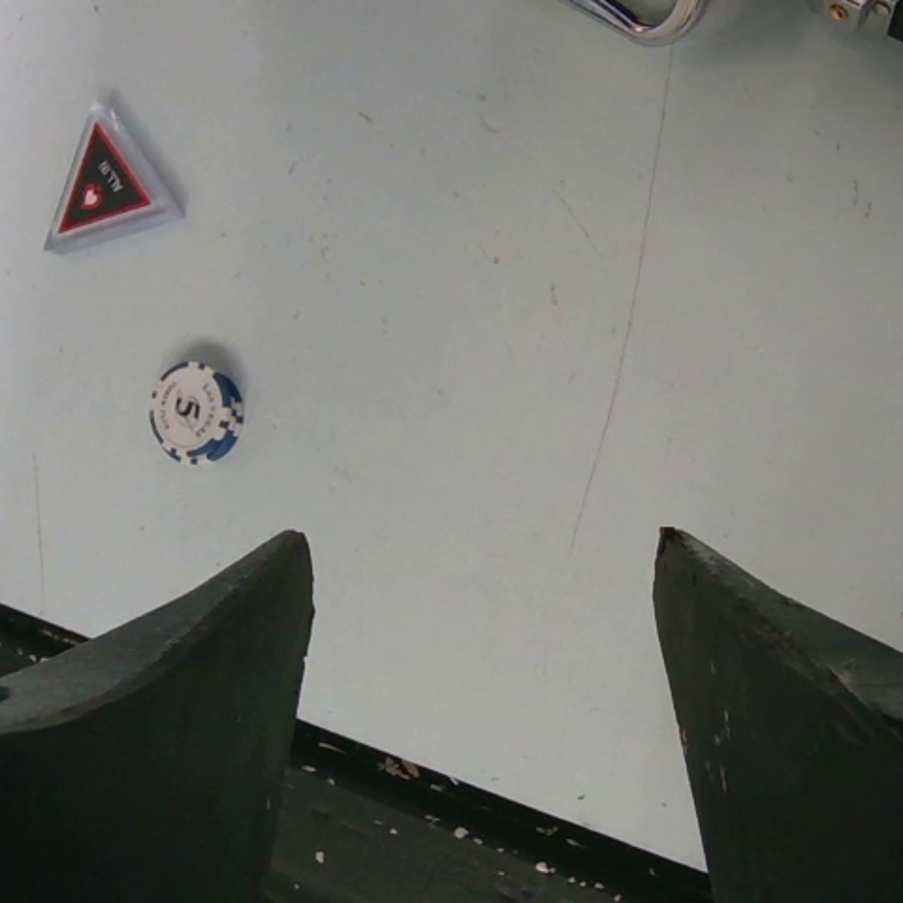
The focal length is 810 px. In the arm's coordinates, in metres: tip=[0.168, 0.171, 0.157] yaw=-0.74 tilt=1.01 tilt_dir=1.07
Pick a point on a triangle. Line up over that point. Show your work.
Triangle: pixel (115, 205)
Spot straight below the gripper: (634, 535)
Offset right in the picture ≈ -0.223 m
Offset up in the picture ≈ 0.145 m
Picture right, in the arm's axes = (cos(yaw), sin(yaw)) = (cos(-0.74), sin(-0.74)) = (0.738, -0.674)
Picture up, in the arm's axes = (-sin(yaw), cos(yaw)) = (0.674, 0.738)
Move = offset right × picture right + offset up × picture up = -0.223 × (0.738, -0.674) + 0.145 × (0.674, 0.738) = (-0.067, 0.257) m
Goal = tip + move = (0.168, 0.171) + (-0.067, 0.257) = (0.101, 0.428) m
Distance to move = √((-0.067)² + 0.257²) = 0.266 m
Lined up to begin with (within 0.02 m)? 0.266 ≥ 0.02, so no
